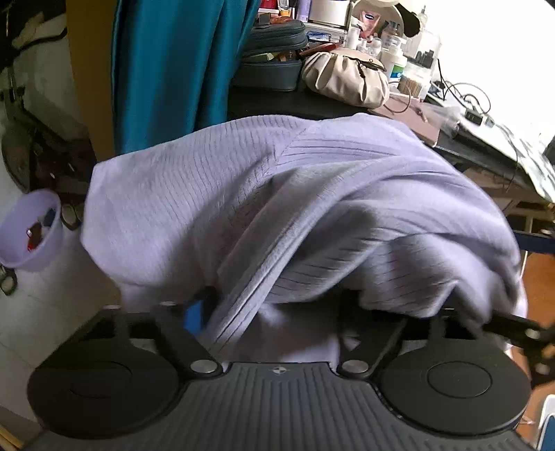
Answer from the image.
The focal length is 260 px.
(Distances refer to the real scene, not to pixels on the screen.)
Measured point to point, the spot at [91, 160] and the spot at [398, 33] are 133.1 centimetres apart.
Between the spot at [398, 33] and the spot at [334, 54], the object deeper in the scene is the spot at [398, 33].
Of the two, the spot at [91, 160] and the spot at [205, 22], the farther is the spot at [91, 160].
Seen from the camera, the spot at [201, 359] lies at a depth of 6.3 centimetres.
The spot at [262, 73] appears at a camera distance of 53.9 centimetres.
